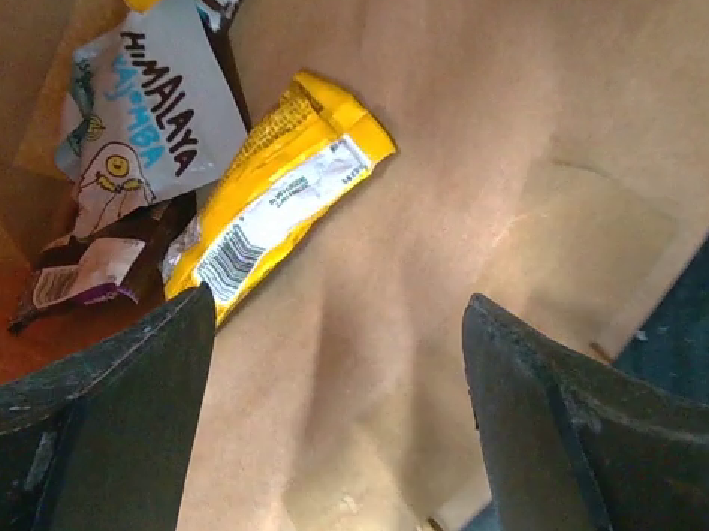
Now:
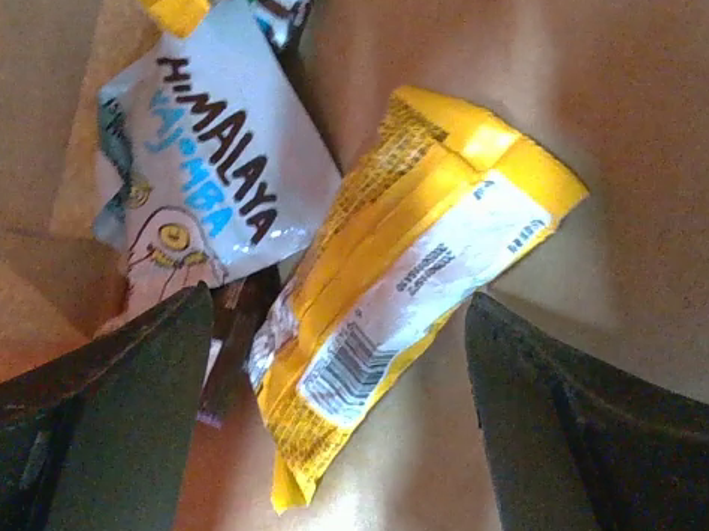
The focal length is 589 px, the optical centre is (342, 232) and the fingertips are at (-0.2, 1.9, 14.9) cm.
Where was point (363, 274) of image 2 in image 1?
[249, 194]
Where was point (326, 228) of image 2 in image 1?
[232, 163]
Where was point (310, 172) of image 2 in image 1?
[224, 124]
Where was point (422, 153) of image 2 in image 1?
[304, 117]
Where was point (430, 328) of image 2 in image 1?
[288, 234]
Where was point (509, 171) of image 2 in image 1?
[354, 134]
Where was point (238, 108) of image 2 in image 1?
[177, 73]
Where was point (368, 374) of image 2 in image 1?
[243, 263]
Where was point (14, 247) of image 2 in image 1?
out of view
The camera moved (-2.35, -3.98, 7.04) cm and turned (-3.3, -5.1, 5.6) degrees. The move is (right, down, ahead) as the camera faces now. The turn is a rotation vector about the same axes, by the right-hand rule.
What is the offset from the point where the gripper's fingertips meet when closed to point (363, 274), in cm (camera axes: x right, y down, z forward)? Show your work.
Match in image 1: (249, 194)
Lens distortion: small
Without the rotation = (249, 194) rotated by (3.3, 5.1, -5.6) degrees = (297, 167)
Shift in y = 167 - 274 = -107 px
Pixels from centre = 167 - 232 = -65 px
Depth = (focal length * move down - pixels from centre * move ahead) / shift = (589 * (-3.98) - (-65) * 7.04) / (-107) = (-2344.22 - (-457.6)) / (-107) = -1886.62 / (-107) = 17.6 cm
Right of the camera = (x - centre x) * depth / focal length = (363 - 342) * 17.6 / 589 = 0.6 cm
Down from the camera = (y - centre y) * depth / focal length = (274 - 232) * 17.6 / 589 = 1.3 cm
From the fingertips = (right, down, depth) - fingertips = (0.6, 1.3, 17.6) - (-0.2, 1.9, 14.9) = (0.8, -0.6, 2.7) cm
Would the fingertips close on that exact spot? no
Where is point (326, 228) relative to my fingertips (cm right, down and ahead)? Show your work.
Match in image 1: (232, 163)
Lens distortion: small
Without the rotation = (232, 163) rotated by (3.3, 5.1, -5.6) degrees = (277, 138)
Shift in y = 138 - 228 = -90 px
Pixels from centre = 138 - 232 = -94 px
Depth = (focal length * move down - pixels from centre * move ahead) / shift = (589 * (-3.98) - (-94) * 7.04) / (-90) = (-2344.22 - (-661.76)) / (-90) = -1682.46 / (-90) = 18.7 cm
Right of the camera = (x - centre x) * depth / focal length = (326 - 342) * 18.7 / 589 = -0.5 cm
Down from the camera = (y - centre y) * depth / focal length = (228 - 232) * 18.7 / 589 = -0.1 cm
From the fingertips = (right, down, depth) - fingertips = (-0.5, -0.1, 18.7) - (-0.2, 1.9, 14.9) = (-0.3, -2.0, 3.8) cm
Would the fingertips close on that exact spot? no
